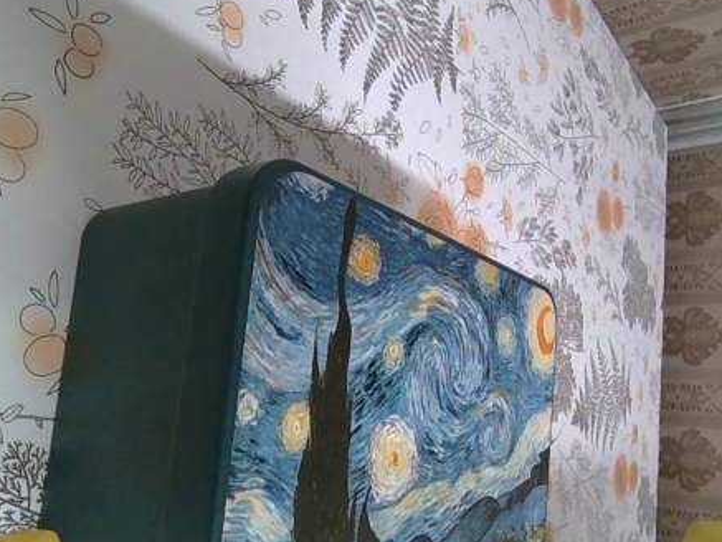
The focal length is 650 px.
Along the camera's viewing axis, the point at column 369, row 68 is 0.302 m out.
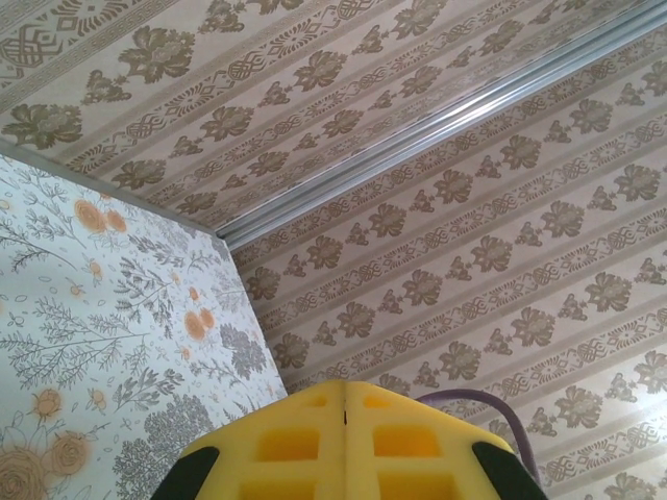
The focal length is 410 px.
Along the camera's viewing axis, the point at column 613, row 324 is 0.658 m out.
